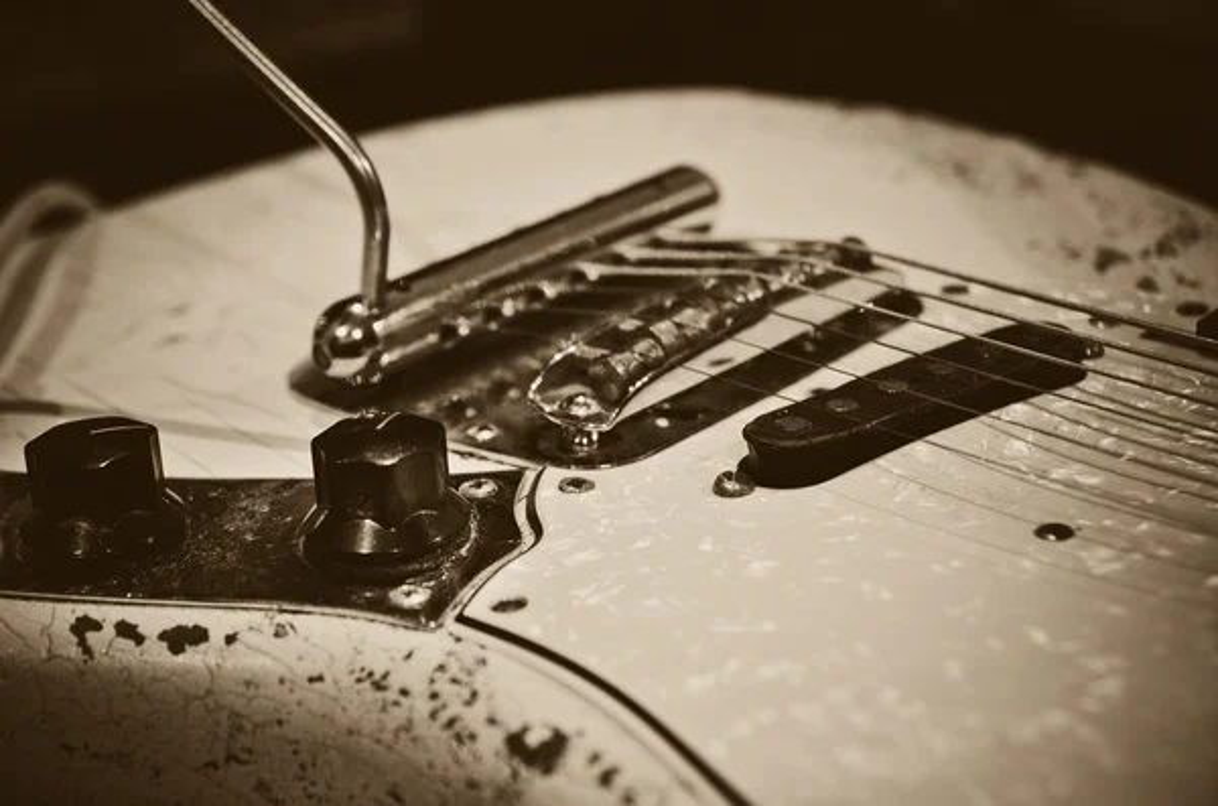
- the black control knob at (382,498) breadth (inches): 0.7
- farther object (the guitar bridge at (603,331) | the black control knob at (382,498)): guitar bridge
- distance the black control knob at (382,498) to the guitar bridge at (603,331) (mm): 51
